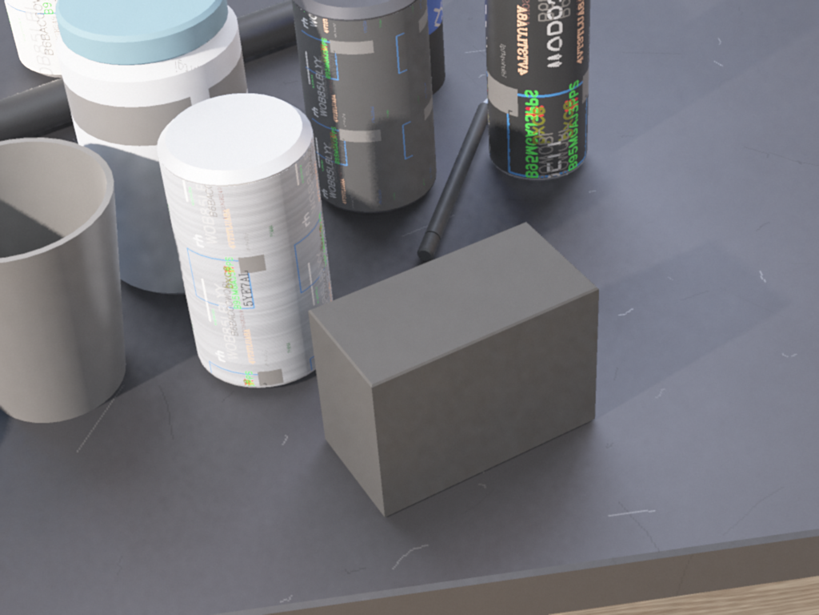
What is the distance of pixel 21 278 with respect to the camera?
2.016ft

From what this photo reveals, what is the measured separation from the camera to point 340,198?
782 millimetres

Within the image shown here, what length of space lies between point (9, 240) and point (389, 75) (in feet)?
0.647

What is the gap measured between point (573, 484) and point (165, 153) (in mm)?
221

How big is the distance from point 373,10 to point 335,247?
0.414 ft

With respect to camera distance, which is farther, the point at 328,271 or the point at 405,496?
the point at 328,271

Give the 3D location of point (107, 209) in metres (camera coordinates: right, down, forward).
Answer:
(-0.127, -0.041, 0.633)

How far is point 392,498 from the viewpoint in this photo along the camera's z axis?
0.623 m

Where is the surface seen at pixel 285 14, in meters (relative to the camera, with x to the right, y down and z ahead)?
(-0.075, -0.177, 0.907)

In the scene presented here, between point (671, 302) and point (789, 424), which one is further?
point (671, 302)

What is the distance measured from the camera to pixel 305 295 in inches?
26.18

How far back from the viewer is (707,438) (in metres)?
0.652

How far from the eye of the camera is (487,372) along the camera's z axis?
60.9 cm

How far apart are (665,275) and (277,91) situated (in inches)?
10.83

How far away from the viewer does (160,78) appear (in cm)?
66.1

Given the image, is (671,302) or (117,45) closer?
(117,45)

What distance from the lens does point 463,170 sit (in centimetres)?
80.1

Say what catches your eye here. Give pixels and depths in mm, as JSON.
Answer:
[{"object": "pen", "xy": [453, 184], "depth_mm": 790}, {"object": "can", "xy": [248, 235], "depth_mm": 630}]
